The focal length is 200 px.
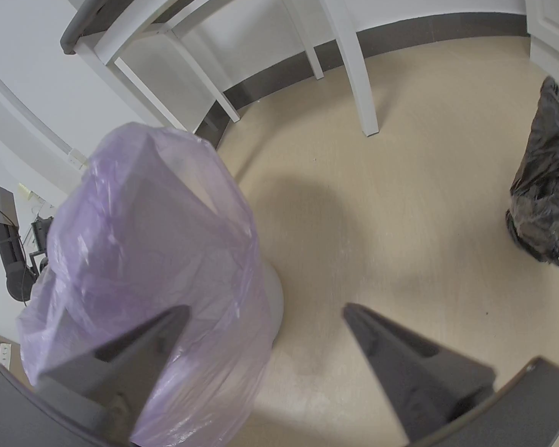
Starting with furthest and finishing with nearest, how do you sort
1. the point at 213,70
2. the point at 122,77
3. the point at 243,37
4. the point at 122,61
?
the point at 213,70 > the point at 243,37 > the point at 122,61 > the point at 122,77

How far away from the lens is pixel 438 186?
238 mm

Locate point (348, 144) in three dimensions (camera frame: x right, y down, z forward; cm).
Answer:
(13.5, -15.1, 35.5)

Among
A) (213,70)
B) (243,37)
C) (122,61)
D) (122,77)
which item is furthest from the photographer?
(213,70)

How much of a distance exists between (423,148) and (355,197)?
149mm

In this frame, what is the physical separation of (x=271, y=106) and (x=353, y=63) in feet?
1.333

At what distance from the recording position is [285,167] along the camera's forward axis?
1.326 feet

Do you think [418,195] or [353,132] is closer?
[418,195]

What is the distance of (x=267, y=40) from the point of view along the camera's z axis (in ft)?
1.571

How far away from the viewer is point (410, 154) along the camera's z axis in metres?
0.282

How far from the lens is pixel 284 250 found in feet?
1.009

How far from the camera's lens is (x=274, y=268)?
30.0 centimetres

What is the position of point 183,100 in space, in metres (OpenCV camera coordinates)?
(-0.293, -0.378, 0.493)

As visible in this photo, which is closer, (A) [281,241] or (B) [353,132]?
(A) [281,241]

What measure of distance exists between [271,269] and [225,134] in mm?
541

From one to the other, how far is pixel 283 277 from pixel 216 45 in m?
0.737

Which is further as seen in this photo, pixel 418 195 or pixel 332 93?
pixel 332 93

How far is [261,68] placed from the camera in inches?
22.18

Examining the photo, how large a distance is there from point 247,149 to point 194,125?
0.652ft

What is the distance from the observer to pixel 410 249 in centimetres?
22.3

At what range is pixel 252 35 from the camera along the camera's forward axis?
1.521 ft

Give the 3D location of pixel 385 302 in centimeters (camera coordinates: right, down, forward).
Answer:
(12.4, 9.3, 20.9)

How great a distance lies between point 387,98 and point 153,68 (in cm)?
61.9
